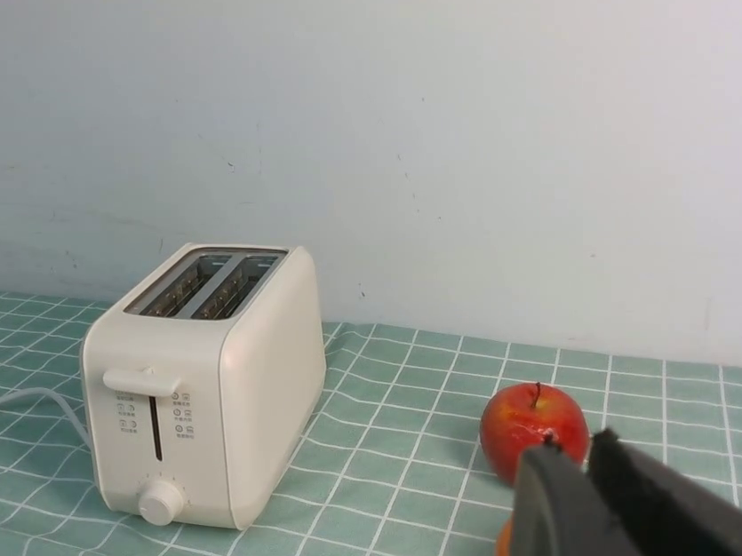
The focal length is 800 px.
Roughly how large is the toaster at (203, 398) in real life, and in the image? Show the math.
Physical size ~ 24.3 cm
Edges: (203, 244), (203, 524)
Size in pixels = 524 - 244 = 280 px
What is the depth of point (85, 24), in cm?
93.5
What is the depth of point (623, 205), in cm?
78.3
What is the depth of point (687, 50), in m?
0.707
